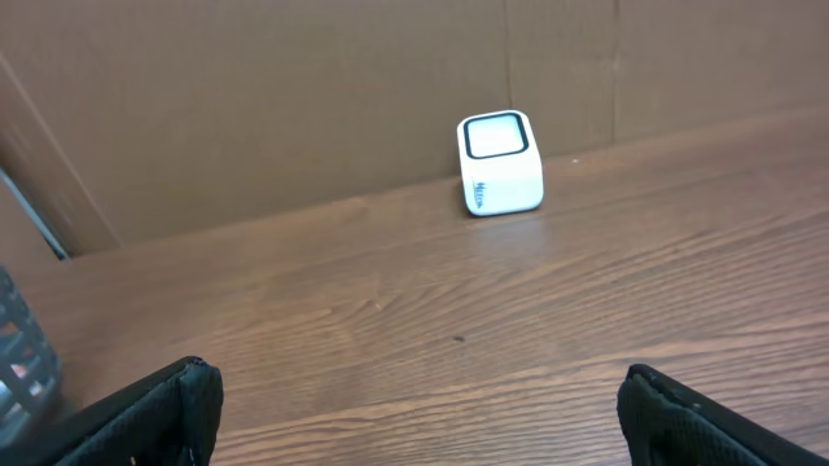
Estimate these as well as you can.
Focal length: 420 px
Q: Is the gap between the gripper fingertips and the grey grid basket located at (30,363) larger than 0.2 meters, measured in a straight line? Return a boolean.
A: True
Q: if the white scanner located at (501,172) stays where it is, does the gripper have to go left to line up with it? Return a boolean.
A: False
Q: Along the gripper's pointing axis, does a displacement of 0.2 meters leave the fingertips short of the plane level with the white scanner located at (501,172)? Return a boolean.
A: True
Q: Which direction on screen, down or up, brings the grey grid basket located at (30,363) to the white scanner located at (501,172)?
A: up
